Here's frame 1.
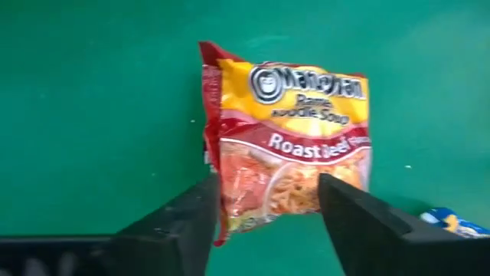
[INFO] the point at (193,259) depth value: 0.072 metres
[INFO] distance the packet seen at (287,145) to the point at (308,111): 0.025 metres
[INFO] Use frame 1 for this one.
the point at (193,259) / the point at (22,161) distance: 0.133 metres
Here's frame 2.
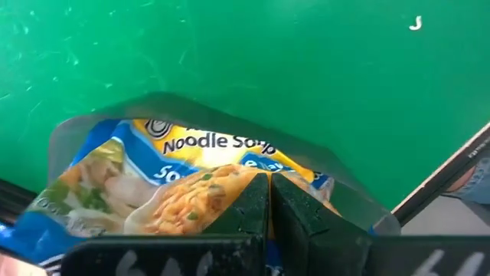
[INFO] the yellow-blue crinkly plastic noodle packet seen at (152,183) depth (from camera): 0.123 metres
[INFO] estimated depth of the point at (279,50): 0.178 metres
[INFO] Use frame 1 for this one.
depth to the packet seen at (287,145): 0.142 metres
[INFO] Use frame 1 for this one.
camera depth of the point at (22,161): 0.139 metres
